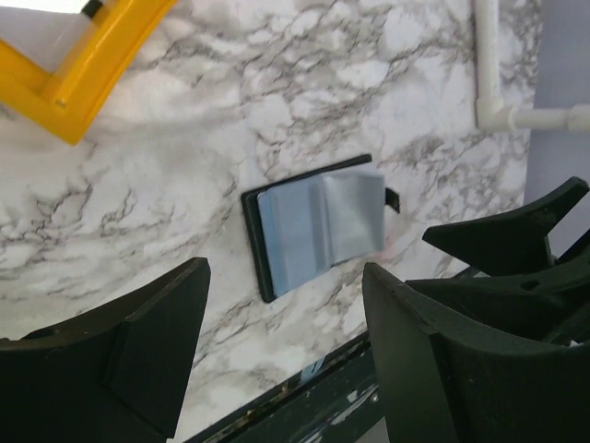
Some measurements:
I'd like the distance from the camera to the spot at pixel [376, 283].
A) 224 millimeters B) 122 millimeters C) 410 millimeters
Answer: B) 122 millimeters
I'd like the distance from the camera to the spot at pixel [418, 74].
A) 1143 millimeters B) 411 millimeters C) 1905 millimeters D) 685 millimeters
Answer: B) 411 millimeters
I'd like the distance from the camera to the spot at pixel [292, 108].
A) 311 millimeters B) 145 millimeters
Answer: A) 311 millimeters
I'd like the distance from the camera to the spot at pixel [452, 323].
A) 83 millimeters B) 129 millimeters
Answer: A) 83 millimeters
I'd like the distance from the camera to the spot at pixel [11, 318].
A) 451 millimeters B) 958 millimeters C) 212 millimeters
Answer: C) 212 millimeters
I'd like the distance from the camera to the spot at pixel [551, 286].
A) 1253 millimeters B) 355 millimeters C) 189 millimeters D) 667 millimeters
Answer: C) 189 millimeters
